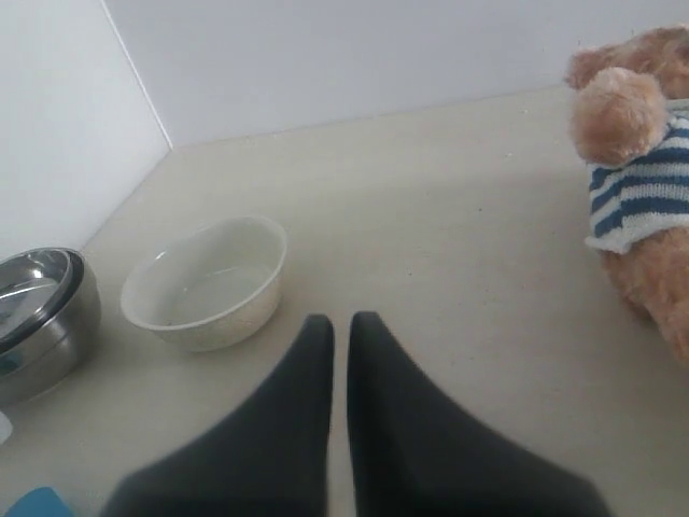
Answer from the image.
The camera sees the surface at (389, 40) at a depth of 65 cm.
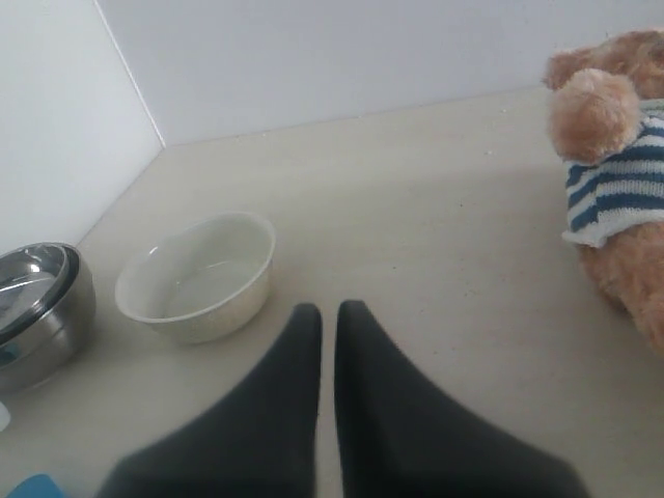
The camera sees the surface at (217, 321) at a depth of 36 cm.
